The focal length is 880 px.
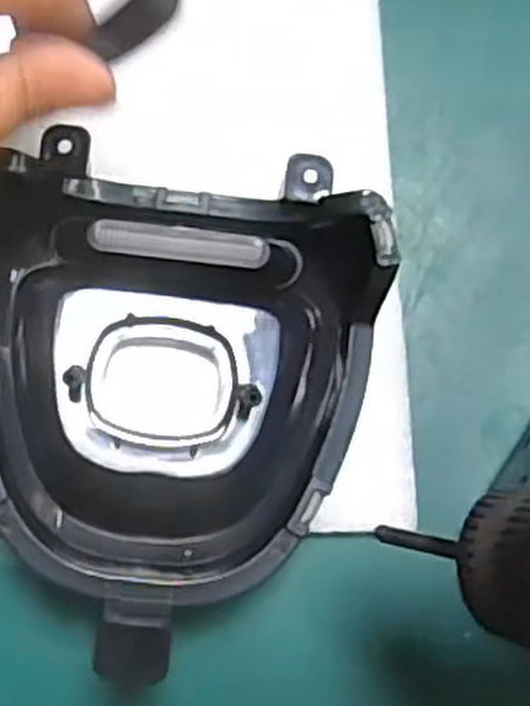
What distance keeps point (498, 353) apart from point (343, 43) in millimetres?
134

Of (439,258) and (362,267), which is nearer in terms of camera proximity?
(362,267)

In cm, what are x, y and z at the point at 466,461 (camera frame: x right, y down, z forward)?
(7.1, 3.8, 32.4)

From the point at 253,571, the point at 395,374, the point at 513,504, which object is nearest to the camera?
the point at 513,504

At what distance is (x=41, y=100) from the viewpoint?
208mm

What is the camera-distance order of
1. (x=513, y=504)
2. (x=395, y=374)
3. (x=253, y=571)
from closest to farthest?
(x=513, y=504), (x=253, y=571), (x=395, y=374)

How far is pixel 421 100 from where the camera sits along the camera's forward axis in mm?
341

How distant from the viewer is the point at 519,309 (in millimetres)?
332

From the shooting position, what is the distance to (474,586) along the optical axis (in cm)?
19.8

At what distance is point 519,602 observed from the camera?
0.618 ft

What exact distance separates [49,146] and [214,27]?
0.112 meters

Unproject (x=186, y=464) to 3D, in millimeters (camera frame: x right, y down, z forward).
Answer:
(-25, 34, 277)

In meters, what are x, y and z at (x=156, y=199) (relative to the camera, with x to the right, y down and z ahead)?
(-0.036, -0.051, 0.284)

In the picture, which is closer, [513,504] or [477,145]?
[513,504]

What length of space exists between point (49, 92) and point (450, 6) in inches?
7.97

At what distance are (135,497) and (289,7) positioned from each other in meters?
0.201

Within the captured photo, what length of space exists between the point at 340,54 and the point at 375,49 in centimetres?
1.4

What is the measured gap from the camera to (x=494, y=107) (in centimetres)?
34.6

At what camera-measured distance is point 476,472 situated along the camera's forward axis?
32.3 cm

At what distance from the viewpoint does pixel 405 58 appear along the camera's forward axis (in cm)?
33.9

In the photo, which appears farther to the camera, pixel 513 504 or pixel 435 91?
pixel 435 91

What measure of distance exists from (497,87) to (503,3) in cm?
3.7

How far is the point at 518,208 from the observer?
0.340m
